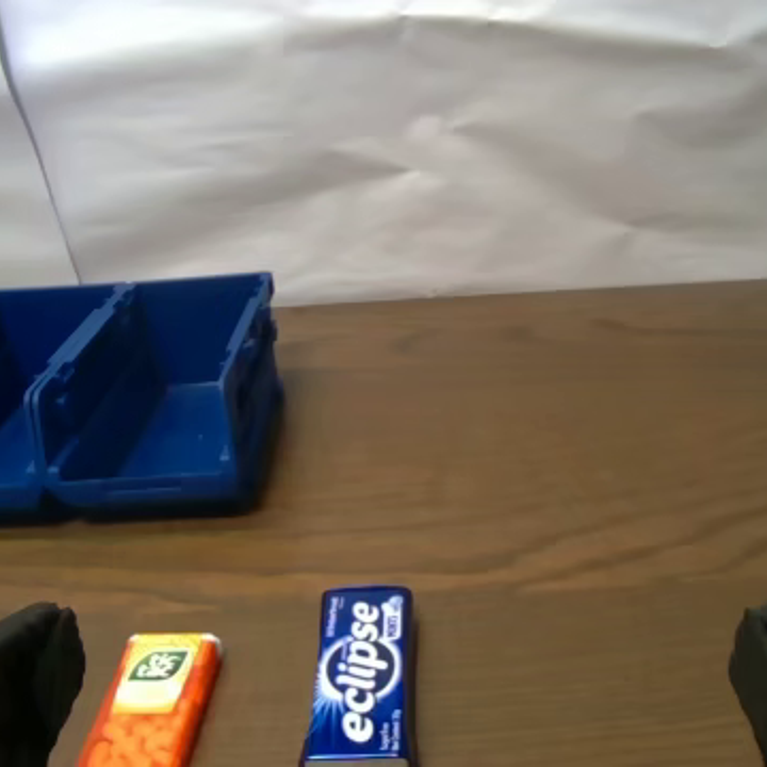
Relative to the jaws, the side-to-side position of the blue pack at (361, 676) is 2.3 cm left.
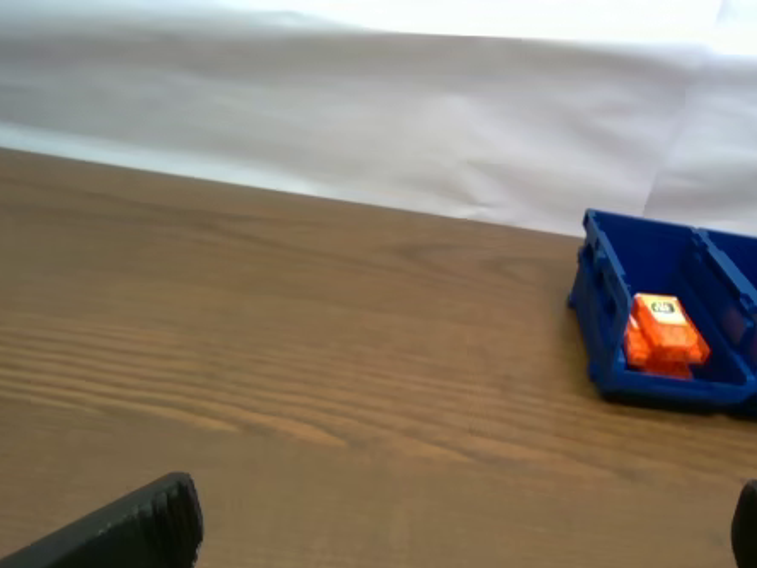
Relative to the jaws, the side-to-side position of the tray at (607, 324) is 9.0 cm right.
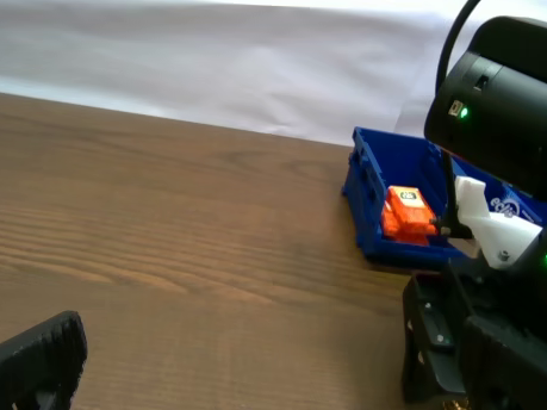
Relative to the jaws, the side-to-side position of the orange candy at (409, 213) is 13.0 cm right.
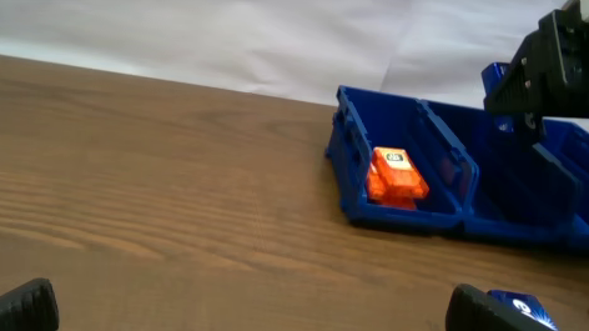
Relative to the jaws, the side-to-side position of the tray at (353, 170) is 8.9 cm right.
